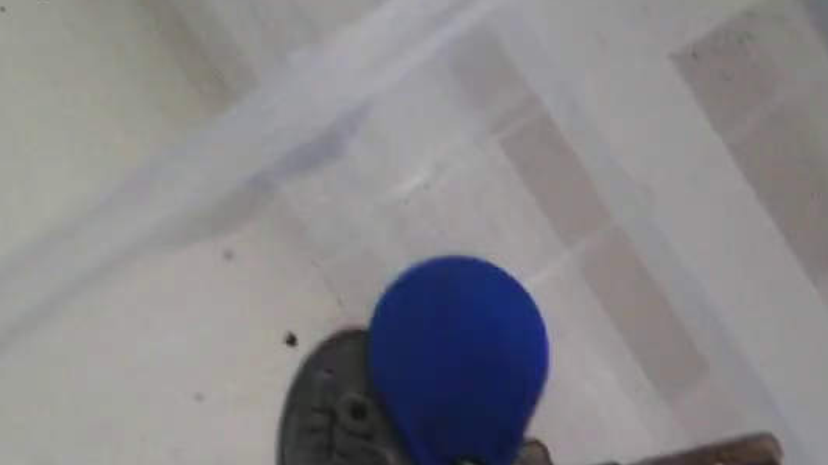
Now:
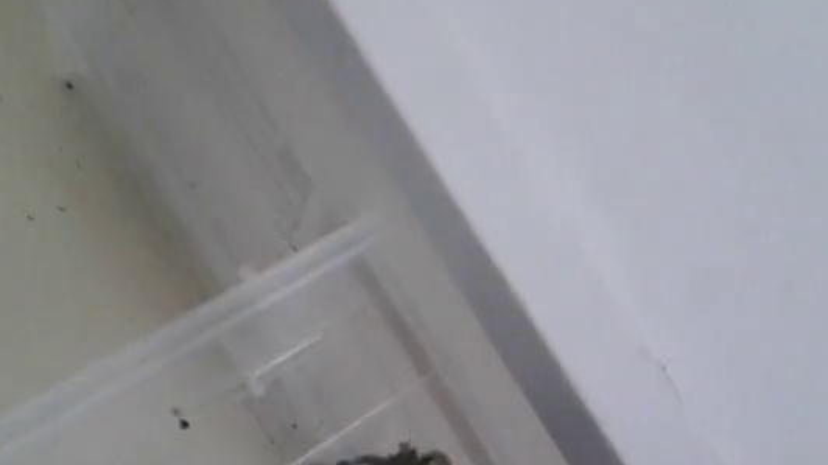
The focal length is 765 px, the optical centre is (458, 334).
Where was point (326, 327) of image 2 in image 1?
[401, 142]
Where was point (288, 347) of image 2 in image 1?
[354, 170]
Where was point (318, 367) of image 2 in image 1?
[394, 197]
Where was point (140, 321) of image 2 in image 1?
[160, 137]
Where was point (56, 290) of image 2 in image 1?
[44, 96]
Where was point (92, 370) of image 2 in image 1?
[104, 206]
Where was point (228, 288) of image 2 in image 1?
[269, 90]
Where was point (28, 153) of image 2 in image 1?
out of view
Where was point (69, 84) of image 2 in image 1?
out of view
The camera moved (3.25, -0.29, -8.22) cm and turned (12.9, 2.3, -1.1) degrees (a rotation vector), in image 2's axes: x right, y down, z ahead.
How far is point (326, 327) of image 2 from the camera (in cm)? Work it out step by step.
Same point in image 1: (401, 142)
Lens distortion: small
Without the rotation = (401, 142) rotated by (-12.9, -2.3, 1.1) degrees = (374, 316)
Disparity in x = 374 - 326 = 48 px
Pixels from centre = 374 - 458 = -84 px
Depth = (focal length × move right - pixels from centre × move ahead) / disparity = (765 × 3.25 - (-84) × (-8.22)) / 48 = (2486.25 - 690.48) / 48 = 1795.77 / 48 = 37.4 cm
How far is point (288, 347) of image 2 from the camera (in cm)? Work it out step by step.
Same point in image 1: (354, 170)
Lens distortion: small
Without the rotation = (354, 170) rotated by (-12.9, -2.3, 1.1) degrees = (327, 342)
Disparity in x = 327 - 288 = 39 px
Pixels from centre = 327 - 458 = -131 px
Depth = (focal length × move right - pixels from centre × move ahead) / disparity = (765 × 3.25 - (-131) × (-8.22)) / 39 = (2486.25 - 1076.82) / 39 = 1409.43 / 39 = 36.1 cm
